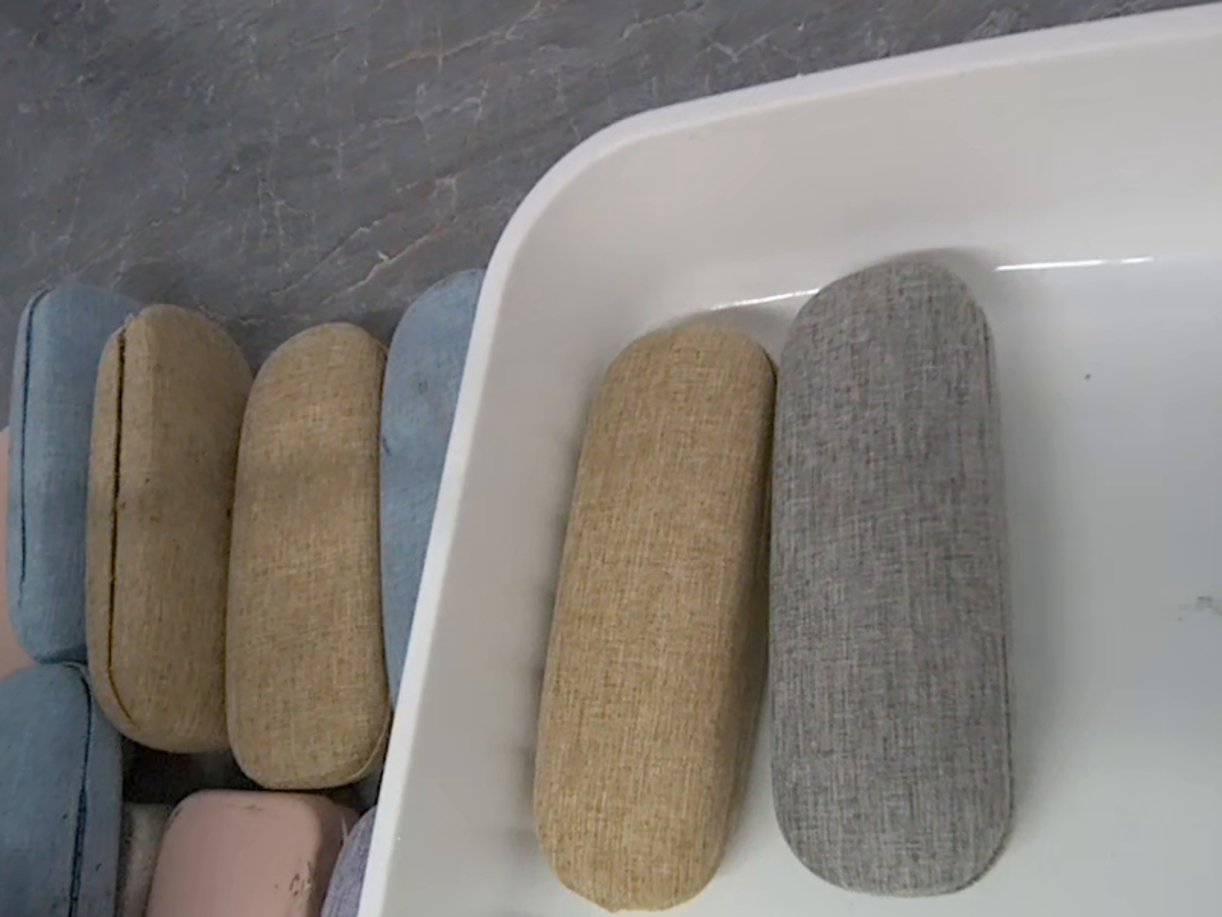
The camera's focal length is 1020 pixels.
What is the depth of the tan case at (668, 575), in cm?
27.1
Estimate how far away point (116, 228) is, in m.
0.501
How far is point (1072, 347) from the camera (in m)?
0.291
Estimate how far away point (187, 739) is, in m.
0.344
